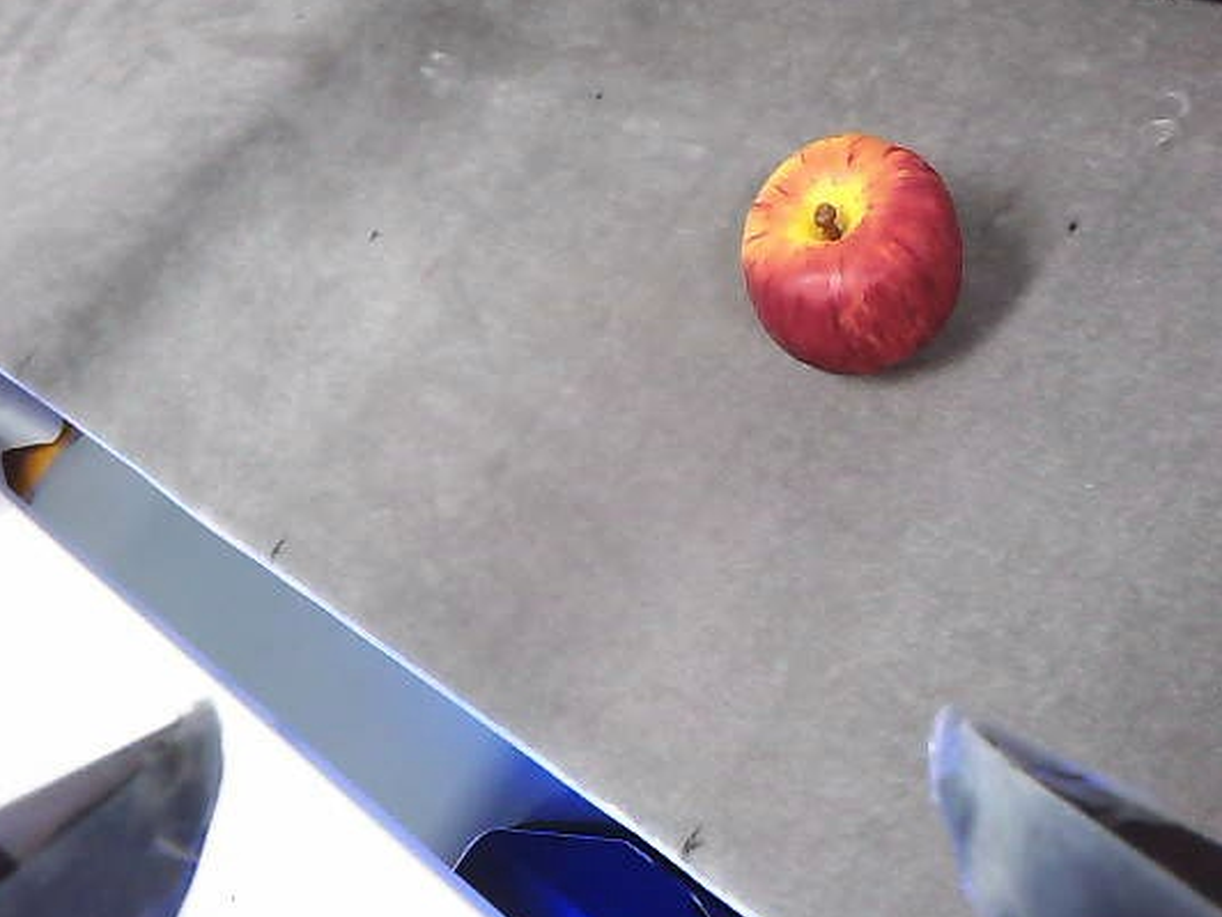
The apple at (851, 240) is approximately 7 cm in width.
